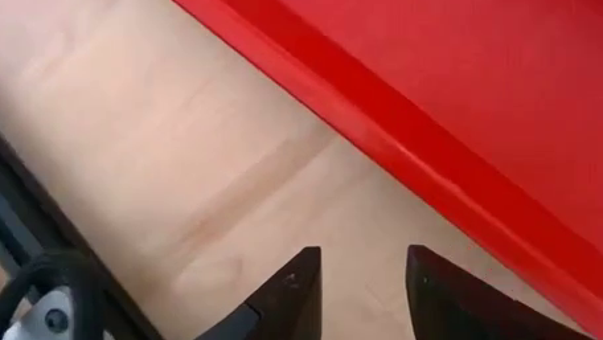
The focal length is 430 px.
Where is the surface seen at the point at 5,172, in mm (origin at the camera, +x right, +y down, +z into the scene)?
(-121, 1, 181)

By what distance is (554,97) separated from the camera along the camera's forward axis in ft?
0.461

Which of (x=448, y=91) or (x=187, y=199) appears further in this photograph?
(x=187, y=199)

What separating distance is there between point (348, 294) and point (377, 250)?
0.021m

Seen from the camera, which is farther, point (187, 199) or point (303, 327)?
point (187, 199)

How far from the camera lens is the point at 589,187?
0.139 meters

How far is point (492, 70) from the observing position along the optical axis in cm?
14.4

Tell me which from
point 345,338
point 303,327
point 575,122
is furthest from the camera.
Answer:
point 345,338

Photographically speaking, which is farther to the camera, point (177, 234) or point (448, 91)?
point (177, 234)

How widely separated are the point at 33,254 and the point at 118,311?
0.039m

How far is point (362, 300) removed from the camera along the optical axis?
0.163m

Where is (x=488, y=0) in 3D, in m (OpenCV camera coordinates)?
(0.063, -0.057, 0.144)

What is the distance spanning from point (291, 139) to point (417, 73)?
5.2 cm

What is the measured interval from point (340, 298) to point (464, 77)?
9.4 cm

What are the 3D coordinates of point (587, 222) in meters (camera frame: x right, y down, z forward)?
(0.098, 0.018, 0.140)

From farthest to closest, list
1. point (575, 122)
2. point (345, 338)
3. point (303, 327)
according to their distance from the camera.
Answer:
point (345, 338) → point (575, 122) → point (303, 327)

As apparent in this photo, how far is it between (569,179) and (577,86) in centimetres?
3.1

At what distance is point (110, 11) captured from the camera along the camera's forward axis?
0.177 metres

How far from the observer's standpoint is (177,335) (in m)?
0.179

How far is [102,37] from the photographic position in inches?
7.03

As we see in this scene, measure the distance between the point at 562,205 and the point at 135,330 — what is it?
0.556 ft

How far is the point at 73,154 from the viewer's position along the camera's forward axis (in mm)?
184

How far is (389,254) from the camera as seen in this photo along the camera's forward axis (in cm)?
15.9
